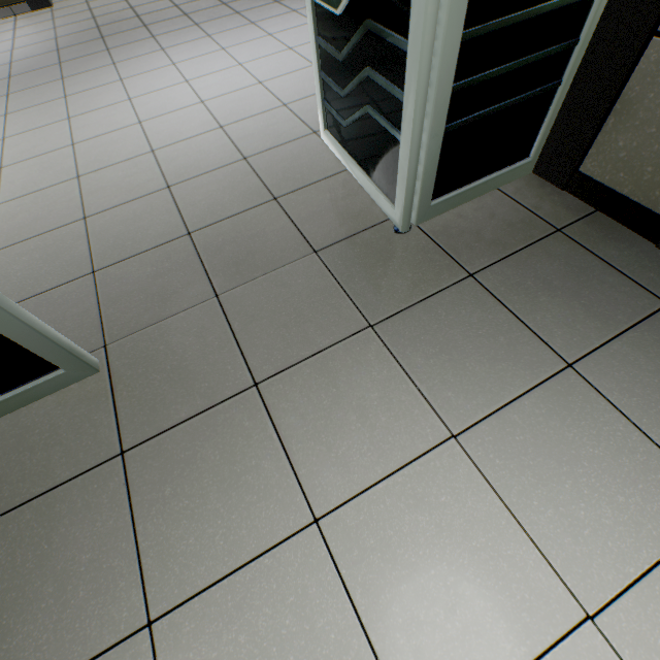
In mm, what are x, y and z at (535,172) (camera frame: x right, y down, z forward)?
(1078, -824, 1729)

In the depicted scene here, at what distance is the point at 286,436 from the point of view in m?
1.12

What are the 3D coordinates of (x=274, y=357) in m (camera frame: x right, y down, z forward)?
(-0.22, 0.11, 1.29)

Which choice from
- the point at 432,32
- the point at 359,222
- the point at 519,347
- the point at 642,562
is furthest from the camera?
the point at 359,222

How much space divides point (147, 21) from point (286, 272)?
4.73 metres

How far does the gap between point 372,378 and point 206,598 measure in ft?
2.62

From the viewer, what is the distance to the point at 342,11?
1.35 metres

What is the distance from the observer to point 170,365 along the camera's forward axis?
4.31 feet

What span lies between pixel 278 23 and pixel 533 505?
4.67 metres

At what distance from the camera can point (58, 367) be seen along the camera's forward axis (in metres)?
1.25

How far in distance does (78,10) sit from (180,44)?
9.08 feet

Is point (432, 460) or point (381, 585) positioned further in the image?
point (432, 460)

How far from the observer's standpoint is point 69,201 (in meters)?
2.02

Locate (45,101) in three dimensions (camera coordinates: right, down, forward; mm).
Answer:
(-2522, -2028, 2930)

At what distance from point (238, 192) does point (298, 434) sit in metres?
1.46

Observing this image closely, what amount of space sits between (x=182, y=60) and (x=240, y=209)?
253cm

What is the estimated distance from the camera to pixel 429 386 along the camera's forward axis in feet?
3.82

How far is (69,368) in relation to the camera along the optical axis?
1245mm

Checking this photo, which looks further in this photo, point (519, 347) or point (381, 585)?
point (519, 347)

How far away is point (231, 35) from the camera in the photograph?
11.2 feet

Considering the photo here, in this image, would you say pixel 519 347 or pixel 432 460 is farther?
pixel 519 347

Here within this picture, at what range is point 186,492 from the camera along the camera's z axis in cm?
105

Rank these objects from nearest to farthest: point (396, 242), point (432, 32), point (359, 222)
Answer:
point (432, 32) → point (396, 242) → point (359, 222)
